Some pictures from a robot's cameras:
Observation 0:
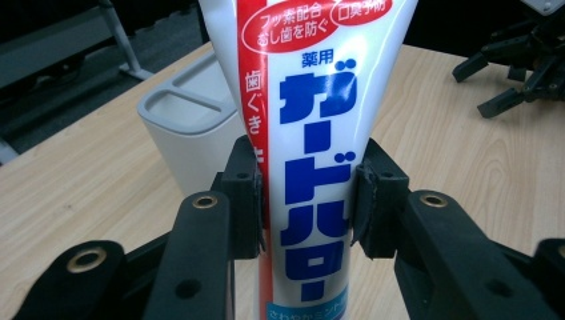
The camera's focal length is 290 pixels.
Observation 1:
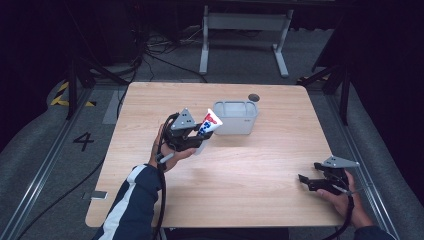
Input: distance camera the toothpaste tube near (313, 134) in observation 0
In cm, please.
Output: 8.5
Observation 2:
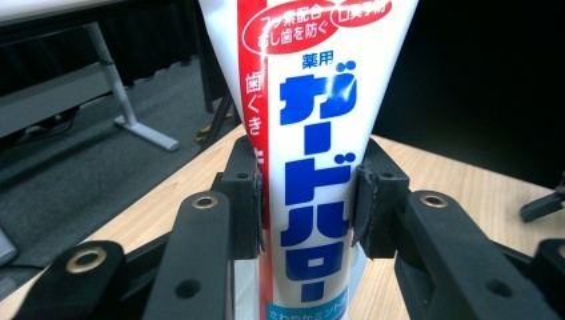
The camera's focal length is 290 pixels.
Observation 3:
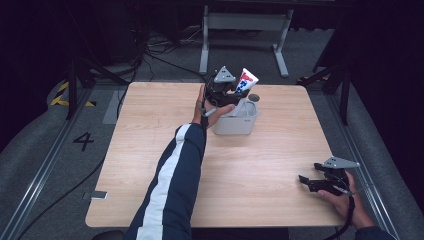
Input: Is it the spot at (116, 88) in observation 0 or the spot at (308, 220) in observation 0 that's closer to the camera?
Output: spot at (308, 220) in observation 0
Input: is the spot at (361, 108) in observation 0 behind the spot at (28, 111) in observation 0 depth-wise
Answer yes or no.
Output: no
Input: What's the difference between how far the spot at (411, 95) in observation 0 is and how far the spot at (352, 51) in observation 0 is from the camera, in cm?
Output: 32.1
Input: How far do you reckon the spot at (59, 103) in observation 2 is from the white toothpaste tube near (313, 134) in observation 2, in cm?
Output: 159.8
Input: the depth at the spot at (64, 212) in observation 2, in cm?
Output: 116.1
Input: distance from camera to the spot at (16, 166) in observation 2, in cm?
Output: 138.1
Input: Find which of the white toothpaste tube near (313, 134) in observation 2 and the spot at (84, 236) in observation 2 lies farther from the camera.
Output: spot at (84, 236) in observation 2
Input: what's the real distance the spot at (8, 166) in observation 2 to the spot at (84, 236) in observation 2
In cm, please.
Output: 69.8
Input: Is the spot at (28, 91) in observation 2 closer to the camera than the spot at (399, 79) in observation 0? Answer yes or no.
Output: no
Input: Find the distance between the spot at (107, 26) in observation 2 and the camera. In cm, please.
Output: 166.4
